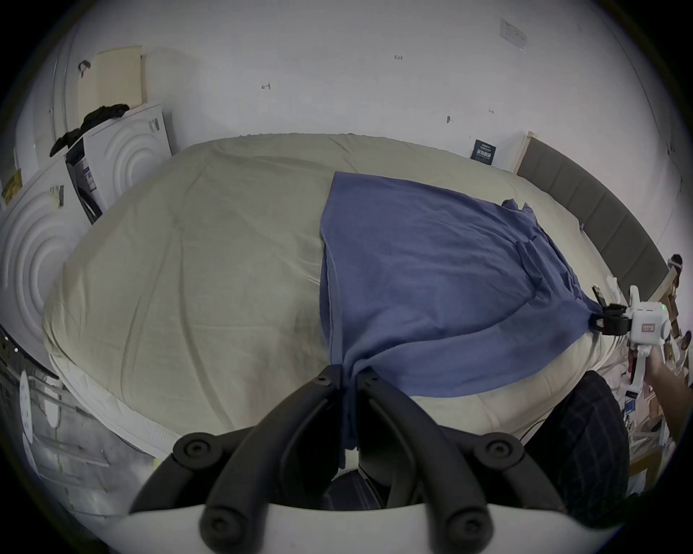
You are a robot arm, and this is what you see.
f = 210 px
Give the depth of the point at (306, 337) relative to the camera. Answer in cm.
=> approx. 19.7 centimetres
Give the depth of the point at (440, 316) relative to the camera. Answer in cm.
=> approx. 20.7 centimetres
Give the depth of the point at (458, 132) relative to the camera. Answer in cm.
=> approx. 88.4 centimetres
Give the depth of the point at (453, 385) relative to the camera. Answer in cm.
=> approx. 16.6 centimetres
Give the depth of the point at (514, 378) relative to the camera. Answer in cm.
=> approx. 17.1 centimetres
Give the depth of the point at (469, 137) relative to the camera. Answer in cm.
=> approx. 89.8 centimetres
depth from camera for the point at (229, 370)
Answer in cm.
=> approx. 16.4 centimetres
